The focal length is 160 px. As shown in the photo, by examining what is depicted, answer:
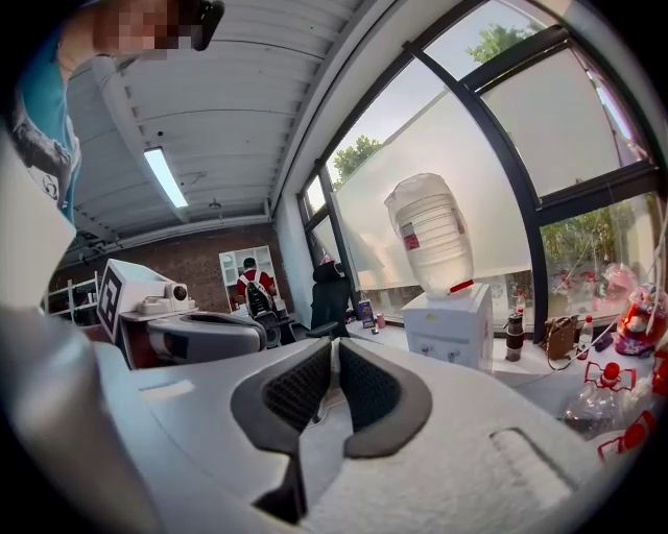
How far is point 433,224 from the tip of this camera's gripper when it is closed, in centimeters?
53.5

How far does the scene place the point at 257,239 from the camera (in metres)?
3.071

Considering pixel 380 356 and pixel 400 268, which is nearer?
pixel 380 356

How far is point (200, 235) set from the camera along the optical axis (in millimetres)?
2511

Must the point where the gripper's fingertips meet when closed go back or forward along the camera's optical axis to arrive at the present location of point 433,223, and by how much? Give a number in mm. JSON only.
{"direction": "forward", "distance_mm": 370}

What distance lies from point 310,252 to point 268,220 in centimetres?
135.6

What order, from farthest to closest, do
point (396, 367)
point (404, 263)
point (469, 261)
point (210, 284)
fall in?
point (210, 284), point (404, 263), point (469, 261), point (396, 367)

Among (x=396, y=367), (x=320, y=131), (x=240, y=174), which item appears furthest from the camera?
(x=240, y=174)

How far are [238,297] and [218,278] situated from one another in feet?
1.731

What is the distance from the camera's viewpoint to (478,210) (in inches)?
28.15

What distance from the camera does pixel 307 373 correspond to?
0.237 ft

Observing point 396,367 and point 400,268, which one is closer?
point 396,367

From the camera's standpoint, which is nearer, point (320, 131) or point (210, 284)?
point (320, 131)

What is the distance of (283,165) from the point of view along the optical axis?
6.481 ft

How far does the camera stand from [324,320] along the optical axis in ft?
4.504

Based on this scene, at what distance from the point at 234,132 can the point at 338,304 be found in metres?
2.156

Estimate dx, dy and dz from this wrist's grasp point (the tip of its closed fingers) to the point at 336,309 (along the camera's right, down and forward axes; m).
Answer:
(0.021, 0.345, 1.207)

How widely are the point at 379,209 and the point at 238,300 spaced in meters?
2.898

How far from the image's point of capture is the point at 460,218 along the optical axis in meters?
0.469

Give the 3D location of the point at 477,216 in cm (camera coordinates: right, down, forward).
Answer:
(84.8, -27.5, 73.0)

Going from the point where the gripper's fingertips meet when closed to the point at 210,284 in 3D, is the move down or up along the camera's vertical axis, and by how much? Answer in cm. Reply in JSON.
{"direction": "down", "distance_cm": 35.6}

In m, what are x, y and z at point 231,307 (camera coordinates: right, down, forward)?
(-1.965, 0.845, 2.618)

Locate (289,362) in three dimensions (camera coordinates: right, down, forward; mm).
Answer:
(-21, 47, 65)

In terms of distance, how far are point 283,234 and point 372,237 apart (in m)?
1.966

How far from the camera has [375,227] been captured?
1.462m

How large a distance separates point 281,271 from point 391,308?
240.2 cm

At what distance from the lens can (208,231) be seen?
259.0 centimetres
